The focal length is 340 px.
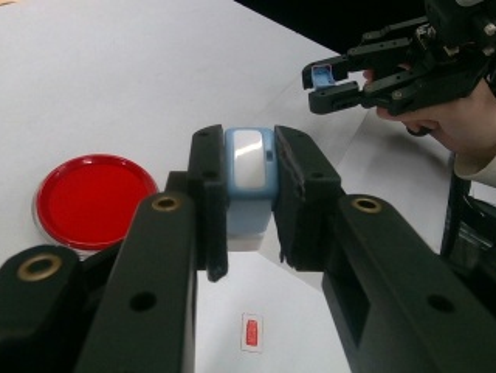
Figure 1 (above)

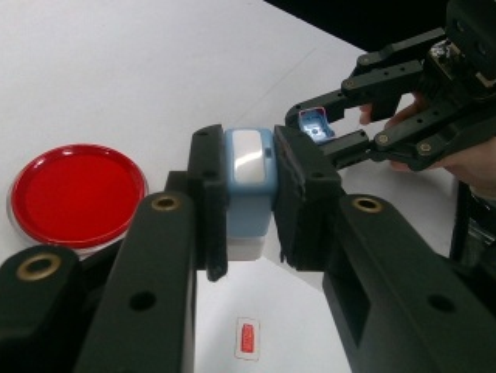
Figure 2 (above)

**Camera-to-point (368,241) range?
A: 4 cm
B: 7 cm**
B

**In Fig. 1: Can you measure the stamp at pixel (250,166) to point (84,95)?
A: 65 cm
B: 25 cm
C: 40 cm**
B

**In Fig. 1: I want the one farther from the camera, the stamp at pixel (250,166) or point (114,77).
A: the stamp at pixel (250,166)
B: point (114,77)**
B

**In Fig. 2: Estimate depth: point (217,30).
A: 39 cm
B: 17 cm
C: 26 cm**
A

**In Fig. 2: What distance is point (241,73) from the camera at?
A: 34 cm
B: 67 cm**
A

